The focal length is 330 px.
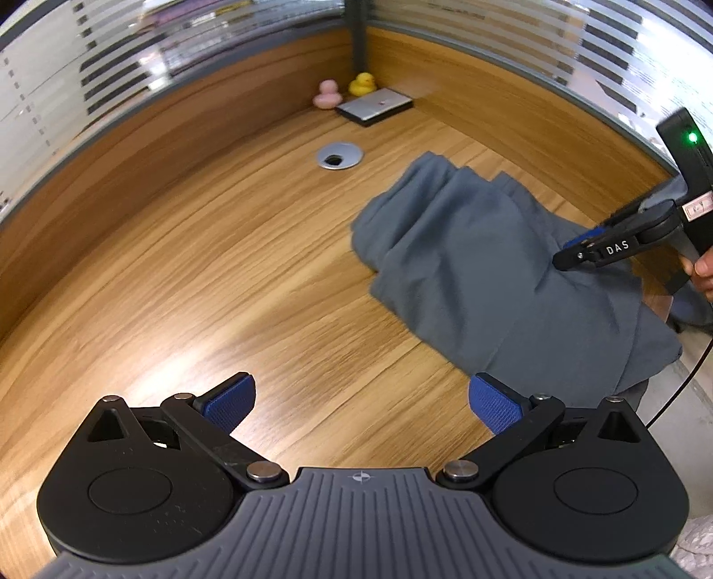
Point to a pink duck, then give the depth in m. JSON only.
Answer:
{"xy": [328, 95], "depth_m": 0.425}

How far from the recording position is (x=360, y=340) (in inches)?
10.31

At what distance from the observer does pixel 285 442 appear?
0.733 feet

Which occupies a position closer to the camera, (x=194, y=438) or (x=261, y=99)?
(x=194, y=438)

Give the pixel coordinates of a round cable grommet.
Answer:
(340, 156)

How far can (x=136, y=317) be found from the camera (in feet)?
0.92

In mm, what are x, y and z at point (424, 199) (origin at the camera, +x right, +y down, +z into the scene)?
(62, -97, 309)

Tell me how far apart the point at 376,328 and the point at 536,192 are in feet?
0.83

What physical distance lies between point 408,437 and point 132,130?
17.34 inches

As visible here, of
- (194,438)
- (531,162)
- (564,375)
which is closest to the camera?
(194,438)

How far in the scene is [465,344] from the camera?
0.25 m

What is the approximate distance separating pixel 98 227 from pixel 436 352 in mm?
440

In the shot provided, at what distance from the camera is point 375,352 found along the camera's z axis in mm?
256

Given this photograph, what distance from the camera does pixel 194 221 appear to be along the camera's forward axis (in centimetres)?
34.0

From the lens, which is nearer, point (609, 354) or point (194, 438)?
point (194, 438)

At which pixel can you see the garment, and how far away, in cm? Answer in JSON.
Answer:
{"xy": [468, 250], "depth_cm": 28.6}

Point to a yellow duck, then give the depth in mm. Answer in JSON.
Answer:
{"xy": [362, 83], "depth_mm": 436}

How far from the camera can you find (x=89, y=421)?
66 mm

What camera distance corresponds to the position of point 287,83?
39.3 centimetres

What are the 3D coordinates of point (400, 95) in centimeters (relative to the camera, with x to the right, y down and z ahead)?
(6.0, -30.6, 43.0)

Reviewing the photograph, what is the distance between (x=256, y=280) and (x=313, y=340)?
0.08 m
